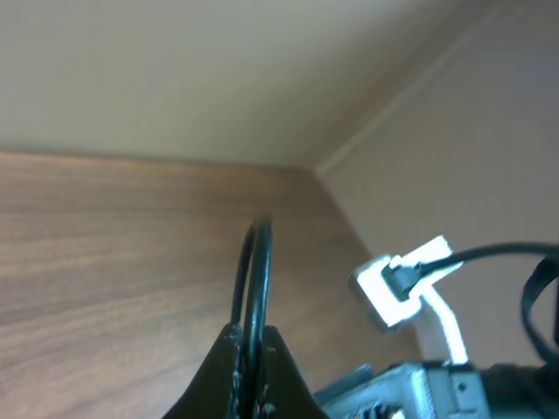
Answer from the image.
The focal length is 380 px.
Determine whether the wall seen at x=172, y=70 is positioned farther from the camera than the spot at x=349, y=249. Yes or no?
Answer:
No.
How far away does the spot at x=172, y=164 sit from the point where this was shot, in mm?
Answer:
About 658 mm.
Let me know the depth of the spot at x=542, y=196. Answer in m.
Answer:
About 0.737 m.
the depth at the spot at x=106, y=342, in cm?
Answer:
About 40.4 cm.
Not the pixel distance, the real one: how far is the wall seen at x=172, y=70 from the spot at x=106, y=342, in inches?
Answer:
About 13.9 in.
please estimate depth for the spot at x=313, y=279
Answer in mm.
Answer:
About 725 mm.
